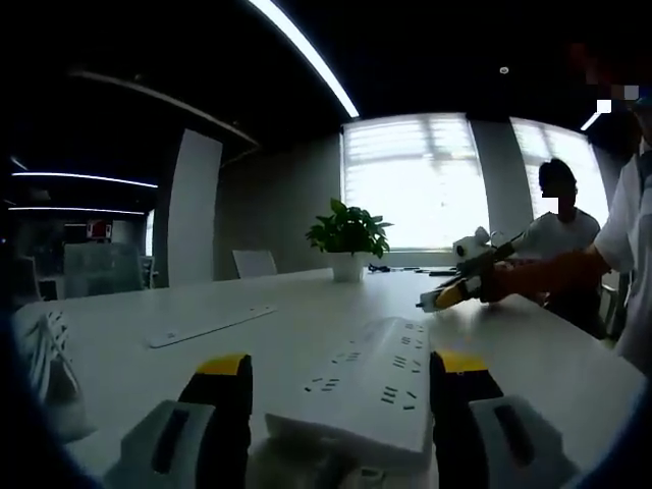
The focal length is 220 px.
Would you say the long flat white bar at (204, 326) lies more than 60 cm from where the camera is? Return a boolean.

False

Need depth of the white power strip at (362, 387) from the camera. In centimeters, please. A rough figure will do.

11 cm.

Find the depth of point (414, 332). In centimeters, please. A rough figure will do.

21 cm.

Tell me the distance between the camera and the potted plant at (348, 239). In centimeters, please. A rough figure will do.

90 cm.

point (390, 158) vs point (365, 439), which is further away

Point (390, 158).

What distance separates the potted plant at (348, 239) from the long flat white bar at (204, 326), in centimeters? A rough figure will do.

69 cm.

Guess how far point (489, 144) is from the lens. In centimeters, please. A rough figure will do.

183 cm.

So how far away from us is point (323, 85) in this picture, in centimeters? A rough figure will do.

197 cm.

